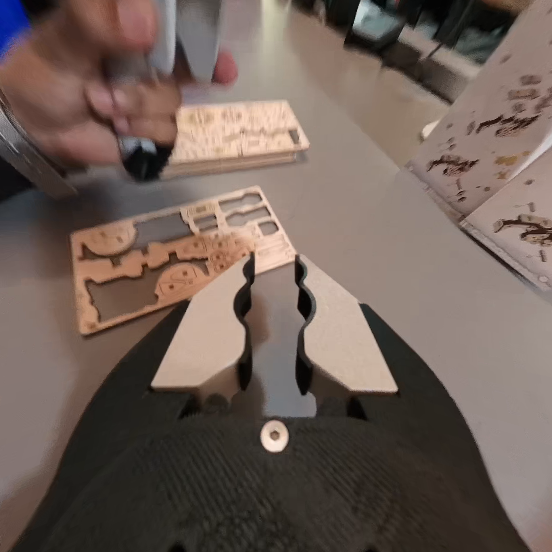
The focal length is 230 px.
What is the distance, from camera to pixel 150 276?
182 millimetres

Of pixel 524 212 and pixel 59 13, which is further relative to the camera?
pixel 524 212

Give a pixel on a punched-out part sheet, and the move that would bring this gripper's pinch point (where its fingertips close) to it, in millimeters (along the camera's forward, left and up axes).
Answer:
[167, 254], offset (37, 89, 4)

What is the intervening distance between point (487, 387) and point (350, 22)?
631 millimetres

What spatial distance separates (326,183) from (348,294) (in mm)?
186

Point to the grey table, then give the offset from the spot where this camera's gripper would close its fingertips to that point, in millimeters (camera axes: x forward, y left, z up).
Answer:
(388, 268), offset (52, -100, -8)

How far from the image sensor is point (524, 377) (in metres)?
0.17

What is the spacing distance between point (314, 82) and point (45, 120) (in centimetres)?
34.5

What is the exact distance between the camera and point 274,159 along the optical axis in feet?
0.84

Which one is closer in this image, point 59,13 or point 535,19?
point 59,13

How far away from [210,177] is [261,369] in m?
0.19

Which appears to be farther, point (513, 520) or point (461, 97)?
point (461, 97)

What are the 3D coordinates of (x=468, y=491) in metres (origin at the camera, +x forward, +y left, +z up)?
(0.045, -0.038, -0.042)

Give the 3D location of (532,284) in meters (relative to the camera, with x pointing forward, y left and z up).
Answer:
(0.209, -0.231, -0.008)

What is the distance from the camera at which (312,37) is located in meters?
0.42

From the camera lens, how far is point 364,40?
40.5 cm

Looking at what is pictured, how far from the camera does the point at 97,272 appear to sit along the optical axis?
0.18 metres

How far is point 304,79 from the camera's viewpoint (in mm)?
350

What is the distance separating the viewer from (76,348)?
15.4cm
